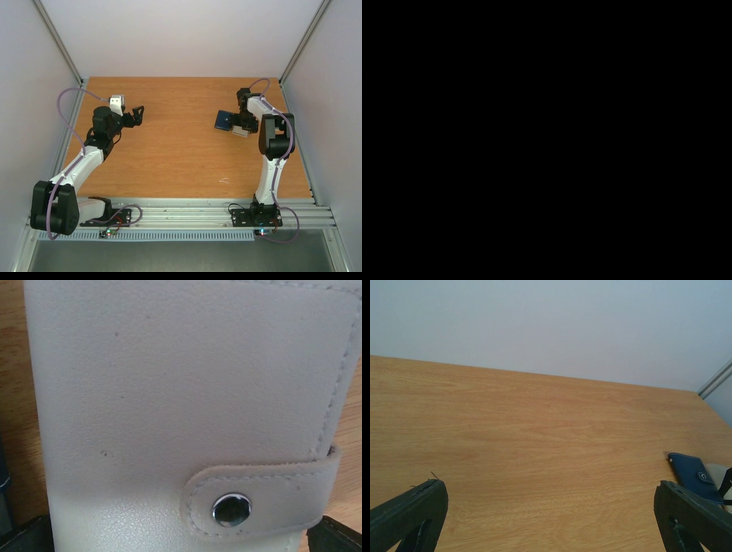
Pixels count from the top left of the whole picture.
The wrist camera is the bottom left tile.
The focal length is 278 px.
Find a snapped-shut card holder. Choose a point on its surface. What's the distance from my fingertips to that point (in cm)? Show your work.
Where the fingertips would meet: at (181, 530), depth ~ 9.5 cm
Snapped-shut card holder: at (168, 392), depth ~ 5.6 cm
Forward = object depth - fingertip depth = 5.6 - 9.5 = -3.9 cm
Right of the fingertips ~ -0.3 cm
Down from the fingertips ~ -4.2 cm
Distance = sqrt(forward**2 + right**2 + down**2) = sqrt((-3.9)**2 + (-0.3)**2 + (-4.2)**2) = 5.7 cm
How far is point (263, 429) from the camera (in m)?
0.061
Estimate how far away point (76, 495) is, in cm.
6.6
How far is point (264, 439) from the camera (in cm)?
6.2
